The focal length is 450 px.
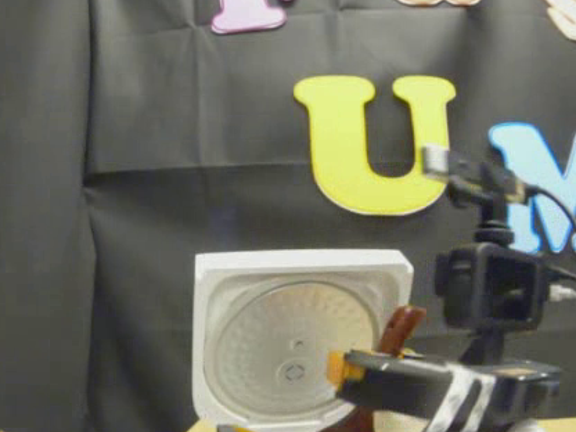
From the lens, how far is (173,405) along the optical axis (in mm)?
992

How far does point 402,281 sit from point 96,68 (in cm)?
99.6

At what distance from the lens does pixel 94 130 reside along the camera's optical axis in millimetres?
1038

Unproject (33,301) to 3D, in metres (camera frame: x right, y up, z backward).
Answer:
(-0.529, -0.207, -0.805)

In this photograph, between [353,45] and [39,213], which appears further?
[353,45]

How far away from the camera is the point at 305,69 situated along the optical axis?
3.282ft

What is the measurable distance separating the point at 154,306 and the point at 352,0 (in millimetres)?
997

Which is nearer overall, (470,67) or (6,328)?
(6,328)

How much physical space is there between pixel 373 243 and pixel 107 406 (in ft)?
2.687

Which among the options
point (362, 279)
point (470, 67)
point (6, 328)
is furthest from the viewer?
point (470, 67)

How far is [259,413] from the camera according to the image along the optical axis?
539mm

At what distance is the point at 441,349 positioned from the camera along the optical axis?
93.7 centimetres

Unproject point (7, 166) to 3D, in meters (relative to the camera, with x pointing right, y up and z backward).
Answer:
(-0.556, 0.125, -0.759)

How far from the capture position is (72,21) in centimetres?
100.2

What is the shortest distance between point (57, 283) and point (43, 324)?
117 millimetres

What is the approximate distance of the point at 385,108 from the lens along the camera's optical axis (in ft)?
3.188

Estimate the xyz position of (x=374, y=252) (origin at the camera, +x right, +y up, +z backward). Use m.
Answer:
(0.104, -0.046, -0.515)

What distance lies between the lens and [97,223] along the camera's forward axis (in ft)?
3.343

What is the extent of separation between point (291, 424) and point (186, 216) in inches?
24.12

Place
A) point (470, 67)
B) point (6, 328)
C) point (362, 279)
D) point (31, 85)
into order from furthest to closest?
point (470, 67), point (31, 85), point (6, 328), point (362, 279)

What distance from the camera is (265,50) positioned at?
101.7cm

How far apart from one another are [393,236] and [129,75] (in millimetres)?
784
